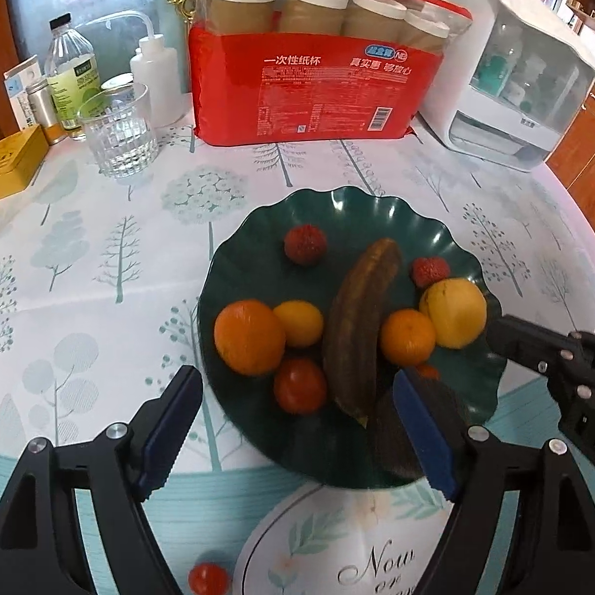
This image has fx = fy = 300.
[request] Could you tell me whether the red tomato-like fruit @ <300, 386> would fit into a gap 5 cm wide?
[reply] yes
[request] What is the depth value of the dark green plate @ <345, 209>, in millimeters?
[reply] ~261 mm
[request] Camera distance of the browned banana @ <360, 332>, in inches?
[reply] ~7.2 in
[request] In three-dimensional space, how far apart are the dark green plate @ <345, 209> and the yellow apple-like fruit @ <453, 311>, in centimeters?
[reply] ~13.0 cm
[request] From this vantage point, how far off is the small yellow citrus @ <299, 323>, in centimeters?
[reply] ~19.2 cm
